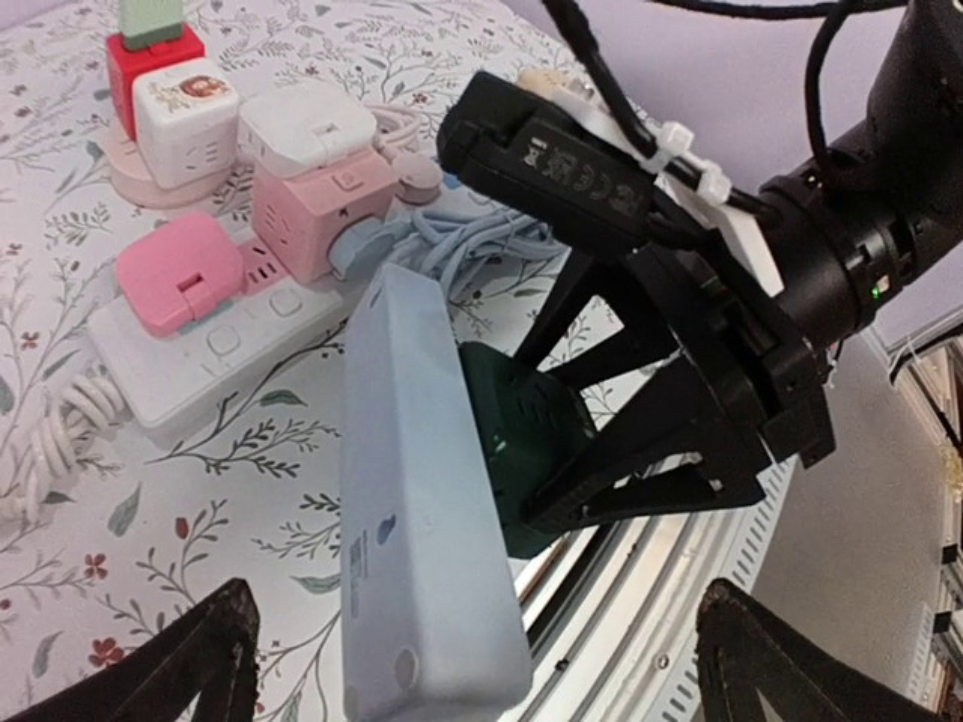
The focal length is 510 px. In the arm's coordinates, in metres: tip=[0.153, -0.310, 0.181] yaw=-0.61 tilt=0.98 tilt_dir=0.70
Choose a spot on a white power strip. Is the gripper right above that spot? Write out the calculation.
White power strip: pixel (432, 632)
Where the gripper would land: (471, 618)
Gap right in the image ≈ -0.009 m
Gap up in the image ≈ -0.003 m
Image right, in the arm's axes = (cos(yaw), sin(yaw)) = (cos(-0.61), sin(-0.61)) = (0.820, -0.573)
Image up, in the arm's axes = (-sin(yaw), cos(yaw)) = (0.573, 0.820)
Move = gap right × image right + gap up × image up = -0.009 × (0.820, -0.573) + (-0.003) × (0.573, 0.820) = (-0.009, 0.003) m
Target = tip + move = (0.153, -0.310) + (-0.009, 0.003) = (0.144, -0.307) m
Distance to move = √((-0.009)² + 0.003²) = 0.009 m
Lined up (within 0.02 m)? 0.009 < 0.02, so yes
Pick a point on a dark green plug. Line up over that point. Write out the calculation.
Dark green plug: pixel (533, 421)
Where the gripper would land: (471, 618)
Gap right in the image ≈ 0.034 m
Gap up in the image ≈ 0.061 m
Image right, in the arm's axes = (cos(yaw), sin(yaw)) = (cos(-0.61), sin(-0.61)) = (0.820, -0.573)
Image up, in the arm's axes = (-sin(yaw), cos(yaw)) = (0.573, 0.820)
Move = gap right × image right + gap up × image up = 0.034 × (0.820, -0.573) + 0.061 × (0.573, 0.820) = (0.063, 0.031) m
Target = tip + move = (0.153, -0.310) + (0.063, 0.031) = (0.216, -0.279) m
Distance to move = √(0.063² + 0.031²) = 0.070 m
Lined up already (within 0.02 m)? 0.070 ≥ 0.02, so no
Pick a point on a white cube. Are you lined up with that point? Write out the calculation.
White cube: pixel (185, 101)
Where the gripper would land: (471, 618)
Gap right in the image ≈ -0.144 m
Gap up in the image ≈ 0.241 m
Image right, in the arm's axes = (cos(yaw), sin(yaw)) = (cos(-0.61), sin(-0.61)) = (0.820, -0.573)
Image up, in the arm's axes = (-sin(yaw), cos(yaw)) = (0.573, 0.820)
Move = gap right × image right + gap up × image up = -0.144 × (0.820, -0.573) + 0.241 × (0.573, 0.820) = (0.020, 0.280) m
Target = tip + move = (0.153, -0.310) + (0.020, 0.280) = (0.173, -0.030) m
Distance to move = √(0.020² + 0.280²) = 0.281 m
Lined up (within 0.02 m)? 0.281 ≥ 0.02, so no
